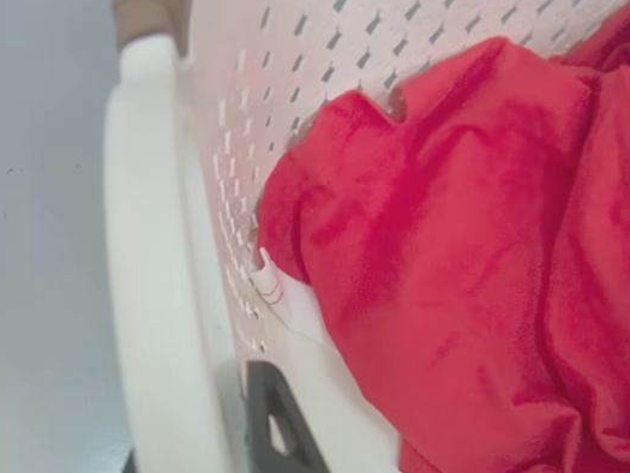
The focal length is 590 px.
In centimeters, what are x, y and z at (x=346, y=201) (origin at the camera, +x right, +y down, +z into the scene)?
(0.9, -1.0, 19.2)

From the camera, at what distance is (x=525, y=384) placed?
0.190 metres

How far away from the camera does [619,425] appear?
18.2cm

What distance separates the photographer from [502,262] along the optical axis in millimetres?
200

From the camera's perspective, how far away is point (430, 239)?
0.194 meters

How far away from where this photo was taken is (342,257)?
0.630ft

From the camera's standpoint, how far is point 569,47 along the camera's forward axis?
8.87 inches

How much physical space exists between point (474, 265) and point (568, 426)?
0.185 feet

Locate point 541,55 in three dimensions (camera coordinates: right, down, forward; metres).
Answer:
(0.076, -0.060, 0.224)

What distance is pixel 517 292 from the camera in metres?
0.199

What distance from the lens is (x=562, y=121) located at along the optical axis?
0.205 metres

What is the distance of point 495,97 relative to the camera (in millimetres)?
205

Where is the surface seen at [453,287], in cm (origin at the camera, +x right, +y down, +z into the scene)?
(4.3, 1.7, 19.3)
